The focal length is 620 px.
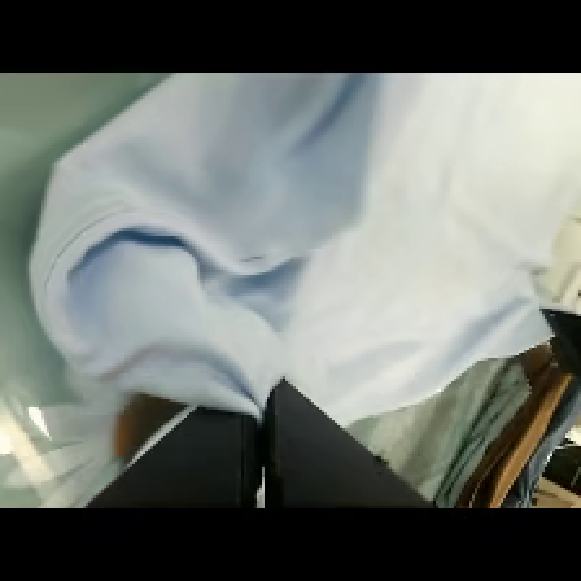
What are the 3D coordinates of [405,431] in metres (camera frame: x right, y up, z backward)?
(0.120, -0.117, -0.556)

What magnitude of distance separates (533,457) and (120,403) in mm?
695

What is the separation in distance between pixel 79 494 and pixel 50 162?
128 millimetres

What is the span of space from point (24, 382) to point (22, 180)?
0.064 m

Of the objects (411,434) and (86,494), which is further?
(411,434)

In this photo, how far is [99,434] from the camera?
0.229m

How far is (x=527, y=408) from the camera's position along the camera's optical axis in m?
0.784

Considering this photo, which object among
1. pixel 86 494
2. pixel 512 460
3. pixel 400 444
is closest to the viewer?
pixel 86 494

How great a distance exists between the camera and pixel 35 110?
0.159 metres

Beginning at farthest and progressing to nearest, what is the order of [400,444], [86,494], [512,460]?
[512,460], [400,444], [86,494]

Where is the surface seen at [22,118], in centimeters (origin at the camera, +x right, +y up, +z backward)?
(-6.3, 4.6, -15.8)

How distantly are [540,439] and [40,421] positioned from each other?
723 millimetres

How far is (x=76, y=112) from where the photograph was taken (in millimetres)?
168

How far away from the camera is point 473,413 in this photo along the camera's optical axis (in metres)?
0.744

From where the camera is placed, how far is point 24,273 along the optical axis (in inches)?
6.92

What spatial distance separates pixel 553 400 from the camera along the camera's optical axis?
77.0cm

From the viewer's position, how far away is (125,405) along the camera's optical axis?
0.232m

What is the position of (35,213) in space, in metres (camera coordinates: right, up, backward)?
(-0.065, 0.024, -0.171)

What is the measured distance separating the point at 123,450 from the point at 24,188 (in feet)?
0.385

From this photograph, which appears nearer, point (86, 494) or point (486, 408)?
point (86, 494)

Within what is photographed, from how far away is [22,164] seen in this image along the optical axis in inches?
6.38

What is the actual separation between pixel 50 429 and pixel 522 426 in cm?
70.1

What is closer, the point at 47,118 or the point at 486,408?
the point at 47,118
